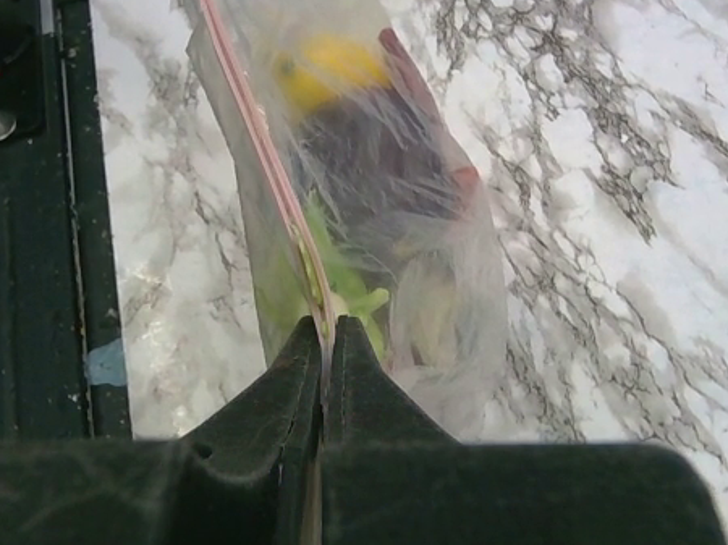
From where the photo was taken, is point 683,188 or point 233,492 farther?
point 683,188

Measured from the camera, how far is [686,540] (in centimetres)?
3.1

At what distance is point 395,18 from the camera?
551 mm

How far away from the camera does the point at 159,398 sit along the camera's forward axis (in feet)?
1.37

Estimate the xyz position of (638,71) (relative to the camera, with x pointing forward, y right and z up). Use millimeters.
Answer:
(519, 227, 166)

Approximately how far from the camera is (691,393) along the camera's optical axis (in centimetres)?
41.3

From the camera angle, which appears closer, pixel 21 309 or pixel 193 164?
pixel 21 309

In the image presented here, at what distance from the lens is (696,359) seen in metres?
0.42

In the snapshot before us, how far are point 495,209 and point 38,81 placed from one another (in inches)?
15.29

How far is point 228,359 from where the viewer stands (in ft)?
1.40

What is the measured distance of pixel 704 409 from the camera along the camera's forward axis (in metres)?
0.41

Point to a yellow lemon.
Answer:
(334,67)

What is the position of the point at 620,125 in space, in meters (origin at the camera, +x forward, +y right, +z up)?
(0.498, 0.203, 0.117)

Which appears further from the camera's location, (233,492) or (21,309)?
(21,309)

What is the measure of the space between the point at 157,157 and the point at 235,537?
1.580 ft

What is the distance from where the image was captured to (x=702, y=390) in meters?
0.41

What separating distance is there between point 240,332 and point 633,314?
269mm

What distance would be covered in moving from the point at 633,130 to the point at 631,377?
201 mm
